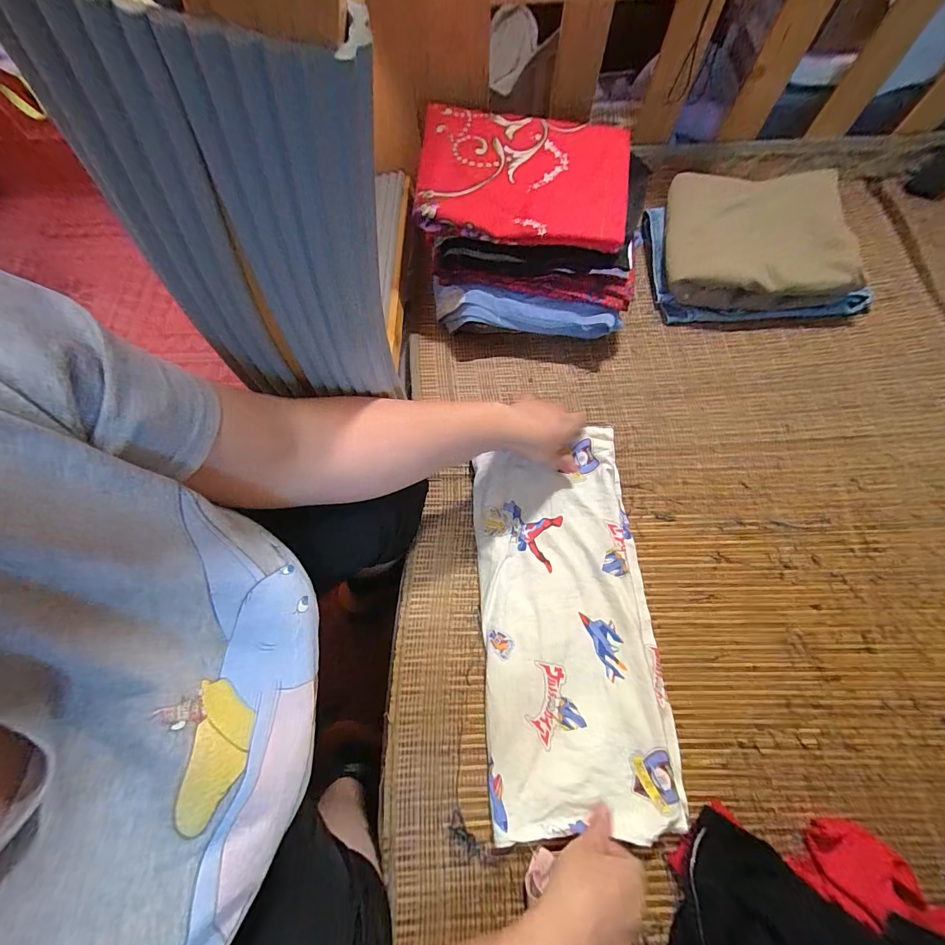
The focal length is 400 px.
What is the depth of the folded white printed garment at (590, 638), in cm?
44.5
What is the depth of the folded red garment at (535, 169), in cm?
48.4
